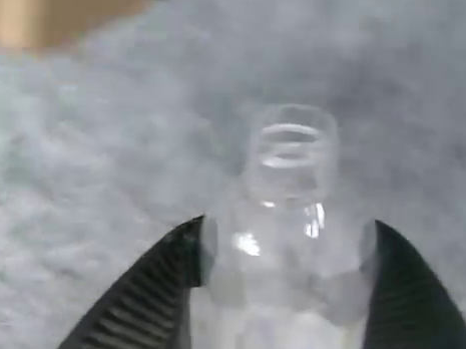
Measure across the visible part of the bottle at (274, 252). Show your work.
Real size ≈ 4.6 cm
Opposite edges: (202, 252), (375, 252)
Apparent size = 375 − 202 = 173 px
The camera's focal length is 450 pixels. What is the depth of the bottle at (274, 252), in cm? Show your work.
Depth = focal length × real size / apparent size = 450 × 4.6 / 173 = 12.0 cm
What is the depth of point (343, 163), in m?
0.129
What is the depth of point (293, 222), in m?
0.130
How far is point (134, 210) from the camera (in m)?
0.143
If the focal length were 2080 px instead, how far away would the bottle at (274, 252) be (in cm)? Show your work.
Depth = focal length × real size / apparent size = 2080 × 4.6 / 173 = 55.3 cm
